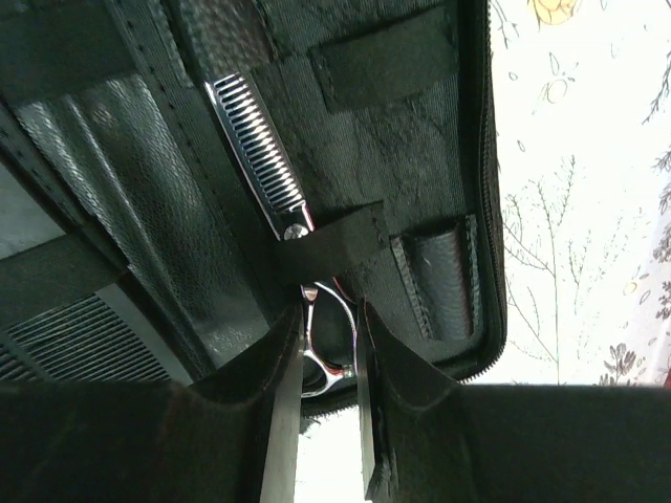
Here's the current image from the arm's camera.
1. How much farther than pixel x=258, y=415 is pixel x=468, y=230 from the camera in inches? Roughly is fine. Use a full sentence.
The distance from the camera to pixel x=468, y=230 exceeds that to pixel x=258, y=415 by 4 inches.
2. How far is pixel x=641, y=193 to pixel x=468, y=230 in inches? Roughly is fine. Tell me briefly.
The straight-line distance between pixel x=641, y=193 and pixel x=468, y=230 is 3 inches.
3. Depth to pixel x=290, y=123, please. Give it in inches. Roughly is fine. Tell me briefly.
The distance between the lens and pixel x=290, y=123 is 5 inches.
4. Length of the straight line joining pixel x=229, y=174 and pixel x=290, y=123 in inches? Roughly is fine. Use a full sentence.
The real-world distance between pixel x=229, y=174 and pixel x=290, y=123 is approximately 1 inch.
5. Ranking pixel x=229, y=174 and pixel x=537, y=150 by distance from the camera, which comes out farther? Use a full sentence.
Comparing pixel x=229, y=174 with pixel x=537, y=150, the object at greater depth is pixel x=537, y=150.
6. how far away is pixel x=258, y=415 from pixel x=537, y=150
Give it in inches. Roughly is fine. Tell me briefly.
Pixel x=537, y=150 and pixel x=258, y=415 sit about 6 inches from each other.
7. Quick one: depth of pixel x=535, y=170 in inches? Roughly is fine. Use a full sentence.
From the viewpoint of this photo, pixel x=535, y=170 is 6 inches away.
8. Estimate the distance from the camera to pixel x=641, y=193. Give it in inches. Roughly is fine. Tell me briefly.
The distance between the lens and pixel x=641, y=193 is 7 inches.
